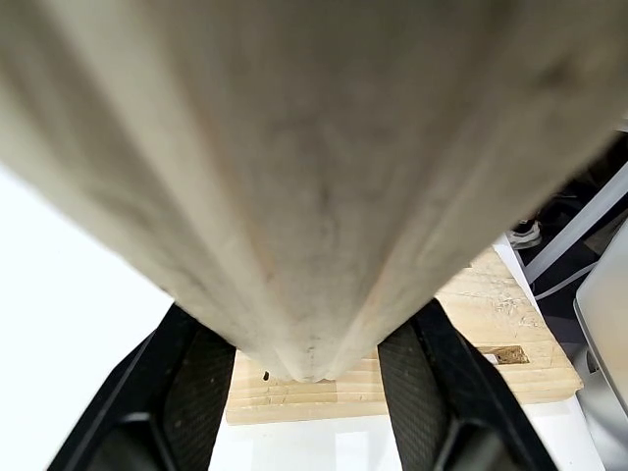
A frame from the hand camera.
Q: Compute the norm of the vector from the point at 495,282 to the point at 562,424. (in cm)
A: 12.3 centimetres
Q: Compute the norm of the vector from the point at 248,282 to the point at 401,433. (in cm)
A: 5.2 centimetres
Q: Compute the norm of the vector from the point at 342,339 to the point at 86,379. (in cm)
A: 19.7 centimetres
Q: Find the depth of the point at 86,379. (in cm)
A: 18.7 centimetres
